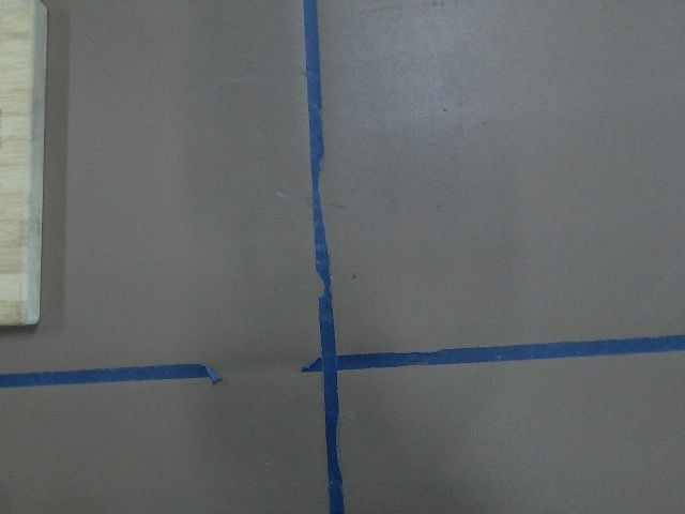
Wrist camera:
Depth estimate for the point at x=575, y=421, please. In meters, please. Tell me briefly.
Roughly 0.321 m.
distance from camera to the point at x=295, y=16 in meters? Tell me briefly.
Maybe 0.359 m.
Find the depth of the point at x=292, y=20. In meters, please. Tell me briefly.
0.359 m or so.
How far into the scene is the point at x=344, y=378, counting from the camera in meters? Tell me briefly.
Somewhere near 0.337 m.
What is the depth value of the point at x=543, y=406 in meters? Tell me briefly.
0.324 m or so.
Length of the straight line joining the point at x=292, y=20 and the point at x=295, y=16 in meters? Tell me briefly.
It comes to 0.004 m.
